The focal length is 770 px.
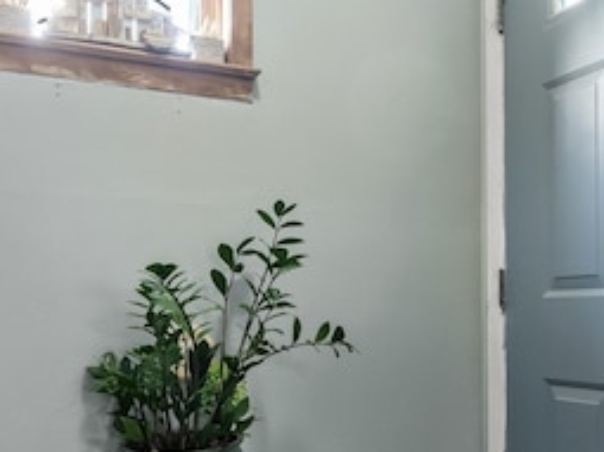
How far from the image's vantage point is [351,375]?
199 centimetres

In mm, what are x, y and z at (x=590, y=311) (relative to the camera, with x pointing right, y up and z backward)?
(689, -202, -1768)

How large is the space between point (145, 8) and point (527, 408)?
4.50 feet

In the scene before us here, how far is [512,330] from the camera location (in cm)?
203

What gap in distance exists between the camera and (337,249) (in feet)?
6.58

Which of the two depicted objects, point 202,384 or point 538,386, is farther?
point 538,386

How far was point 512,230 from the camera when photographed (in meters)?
2.06

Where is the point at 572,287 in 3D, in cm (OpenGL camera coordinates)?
(67, -15, -184)

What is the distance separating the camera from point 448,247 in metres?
2.13

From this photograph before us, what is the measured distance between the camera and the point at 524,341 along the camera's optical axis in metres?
1.98

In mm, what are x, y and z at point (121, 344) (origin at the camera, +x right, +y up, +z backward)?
(-406, -275, -1779)

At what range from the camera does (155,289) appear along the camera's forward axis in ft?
5.53

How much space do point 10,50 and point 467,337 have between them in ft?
4.35

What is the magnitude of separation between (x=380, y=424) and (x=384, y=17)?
1.09 m

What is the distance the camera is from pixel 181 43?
196 centimetres

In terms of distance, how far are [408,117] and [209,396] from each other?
3.17ft

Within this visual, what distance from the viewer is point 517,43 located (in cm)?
209

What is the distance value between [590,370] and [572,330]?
0.11m

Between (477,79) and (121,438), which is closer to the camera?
(121,438)

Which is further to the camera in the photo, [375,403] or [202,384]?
[375,403]

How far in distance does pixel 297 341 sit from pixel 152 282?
383 millimetres
